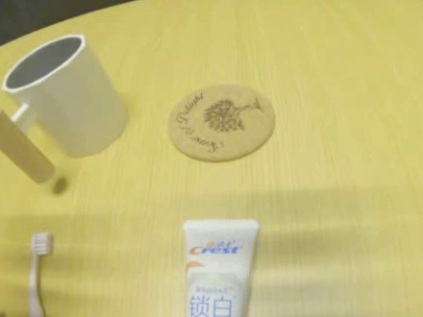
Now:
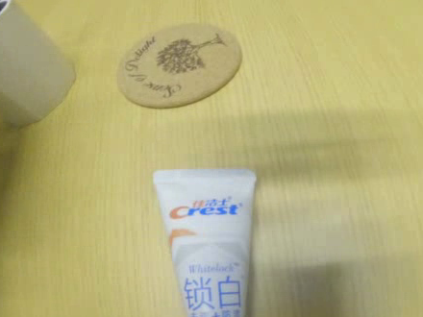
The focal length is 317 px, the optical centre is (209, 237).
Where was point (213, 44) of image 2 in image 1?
[252, 109]
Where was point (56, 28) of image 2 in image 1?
[112, 64]
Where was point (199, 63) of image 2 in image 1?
[239, 125]
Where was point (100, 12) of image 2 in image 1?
[155, 56]
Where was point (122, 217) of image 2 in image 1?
[161, 251]
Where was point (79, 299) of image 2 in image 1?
[111, 314]
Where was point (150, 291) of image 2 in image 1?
[176, 314]
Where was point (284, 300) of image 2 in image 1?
out of view
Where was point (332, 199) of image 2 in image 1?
[334, 255]
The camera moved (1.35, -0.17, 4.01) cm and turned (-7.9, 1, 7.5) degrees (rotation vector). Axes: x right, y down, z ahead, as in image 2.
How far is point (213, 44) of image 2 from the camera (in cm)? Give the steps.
Match in image 1: (252, 109)
Lens distortion: too large to triangulate
Depth ≈ 19.8 cm
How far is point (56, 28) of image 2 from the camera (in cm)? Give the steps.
Match in image 1: (112, 64)
Lens distortion: too large to triangulate
Depth ≈ 25.1 cm
